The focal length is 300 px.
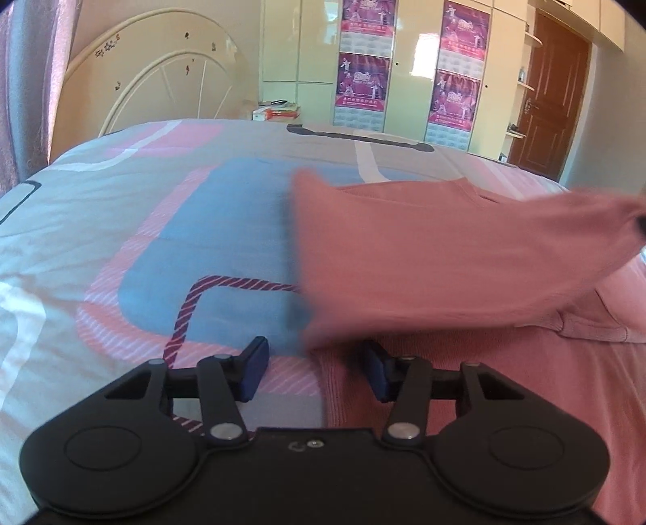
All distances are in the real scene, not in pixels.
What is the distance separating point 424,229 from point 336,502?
217 millimetres

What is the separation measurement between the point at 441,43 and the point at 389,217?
7.747 ft

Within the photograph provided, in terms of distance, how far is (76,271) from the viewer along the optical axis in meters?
0.18

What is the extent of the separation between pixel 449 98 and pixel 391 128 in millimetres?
562

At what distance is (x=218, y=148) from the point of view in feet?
1.19

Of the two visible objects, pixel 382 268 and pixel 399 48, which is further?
pixel 399 48

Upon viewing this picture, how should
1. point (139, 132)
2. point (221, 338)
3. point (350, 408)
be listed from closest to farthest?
1. point (350, 408)
2. point (221, 338)
3. point (139, 132)

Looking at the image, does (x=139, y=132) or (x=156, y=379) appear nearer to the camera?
(x=156, y=379)

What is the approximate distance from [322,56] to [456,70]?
1040 mm

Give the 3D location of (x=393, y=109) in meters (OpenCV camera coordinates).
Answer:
(0.591, -1.290, 2.037)

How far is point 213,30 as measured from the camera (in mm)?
1029

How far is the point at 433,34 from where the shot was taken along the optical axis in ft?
5.19

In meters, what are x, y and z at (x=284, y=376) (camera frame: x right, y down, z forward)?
(-0.016, 0.049, 0.138)

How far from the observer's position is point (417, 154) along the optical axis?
405 millimetres

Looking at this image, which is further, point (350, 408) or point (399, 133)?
point (399, 133)

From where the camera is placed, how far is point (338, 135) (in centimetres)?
43.0

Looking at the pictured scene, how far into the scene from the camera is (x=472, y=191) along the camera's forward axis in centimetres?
31.6

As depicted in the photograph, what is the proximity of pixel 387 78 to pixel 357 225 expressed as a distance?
7.407 feet

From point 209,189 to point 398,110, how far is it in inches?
88.88

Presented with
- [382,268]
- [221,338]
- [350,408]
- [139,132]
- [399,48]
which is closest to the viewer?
[350,408]

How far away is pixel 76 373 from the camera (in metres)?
0.12

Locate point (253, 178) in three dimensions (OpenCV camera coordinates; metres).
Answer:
(-0.067, -0.100, 0.295)

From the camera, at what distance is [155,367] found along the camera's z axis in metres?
0.09
